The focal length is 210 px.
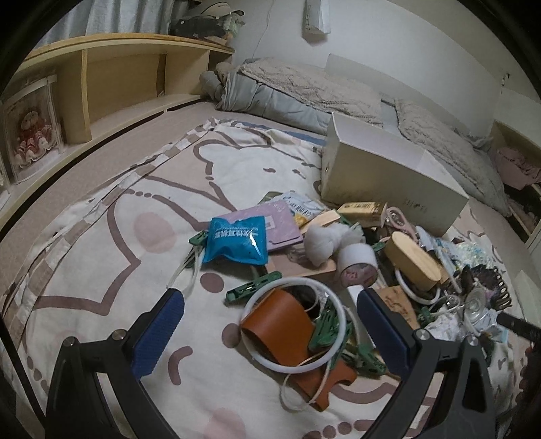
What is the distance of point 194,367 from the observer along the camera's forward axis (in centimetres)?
12.3

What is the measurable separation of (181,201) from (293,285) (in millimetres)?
181

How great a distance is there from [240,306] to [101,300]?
0.132 meters

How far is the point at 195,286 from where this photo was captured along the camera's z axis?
180 mm

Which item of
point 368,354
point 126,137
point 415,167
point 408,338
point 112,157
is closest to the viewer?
point 408,338

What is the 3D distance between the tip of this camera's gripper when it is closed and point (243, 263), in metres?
0.088

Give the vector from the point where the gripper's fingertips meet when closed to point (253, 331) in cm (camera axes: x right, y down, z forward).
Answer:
(-1.1, 3.5, 0.3)

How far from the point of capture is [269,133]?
19.60 inches

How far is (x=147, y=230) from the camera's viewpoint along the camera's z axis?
21.0cm

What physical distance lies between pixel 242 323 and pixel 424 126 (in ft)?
3.820

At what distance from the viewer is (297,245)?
22.8cm

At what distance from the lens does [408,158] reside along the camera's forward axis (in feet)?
1.577

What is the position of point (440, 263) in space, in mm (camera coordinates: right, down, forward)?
(248, 46, 222)

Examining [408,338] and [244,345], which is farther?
[244,345]

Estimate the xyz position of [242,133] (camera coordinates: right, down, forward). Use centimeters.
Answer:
(-6.5, -24.2, 47.1)

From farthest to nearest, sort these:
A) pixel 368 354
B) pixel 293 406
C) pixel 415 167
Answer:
pixel 415 167, pixel 368 354, pixel 293 406

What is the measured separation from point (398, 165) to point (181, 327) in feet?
1.180

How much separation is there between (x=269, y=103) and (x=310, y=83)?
22.8cm

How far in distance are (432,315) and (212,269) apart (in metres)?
0.258

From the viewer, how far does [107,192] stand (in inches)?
8.75

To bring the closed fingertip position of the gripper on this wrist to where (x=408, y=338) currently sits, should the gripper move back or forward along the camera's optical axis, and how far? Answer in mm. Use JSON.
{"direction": "back", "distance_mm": 70}

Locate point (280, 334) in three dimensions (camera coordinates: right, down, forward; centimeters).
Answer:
(0.9, 7.5, 13.8)

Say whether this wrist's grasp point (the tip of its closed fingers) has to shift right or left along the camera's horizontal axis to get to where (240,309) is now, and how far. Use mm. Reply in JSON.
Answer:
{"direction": "left", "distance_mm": 24}

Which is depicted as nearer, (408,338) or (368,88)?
(408,338)

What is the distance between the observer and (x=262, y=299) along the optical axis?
0.520 feet

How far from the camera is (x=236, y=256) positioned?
0.198 meters

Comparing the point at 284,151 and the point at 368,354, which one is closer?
the point at 368,354
